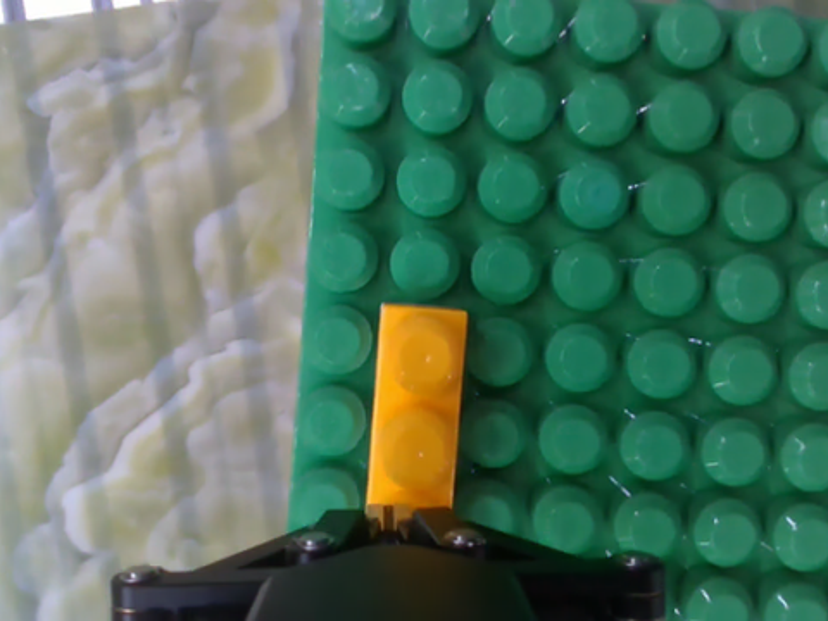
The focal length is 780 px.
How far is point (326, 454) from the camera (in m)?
0.30
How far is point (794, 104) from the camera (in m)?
0.31
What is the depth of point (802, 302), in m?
0.30
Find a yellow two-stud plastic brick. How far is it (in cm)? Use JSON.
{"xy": [423, 333], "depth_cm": 26.6}
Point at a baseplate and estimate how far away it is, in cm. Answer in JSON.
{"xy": [637, 178], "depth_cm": 30.5}
